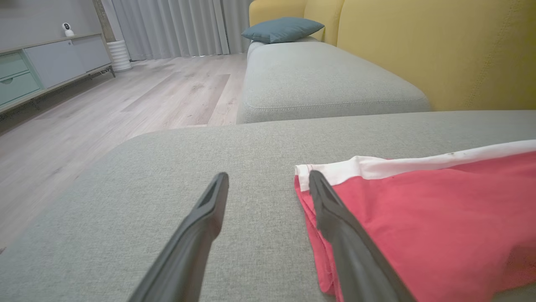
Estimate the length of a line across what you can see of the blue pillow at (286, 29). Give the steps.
Real size: about 64.7 cm
Edges: (242, 33), (324, 26)
Apparent size = sqrt((324 - 242)^2 + (33 - 26)^2) = 82 px
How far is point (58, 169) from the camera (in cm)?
96.1
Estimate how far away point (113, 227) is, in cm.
21.0
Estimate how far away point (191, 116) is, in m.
1.366
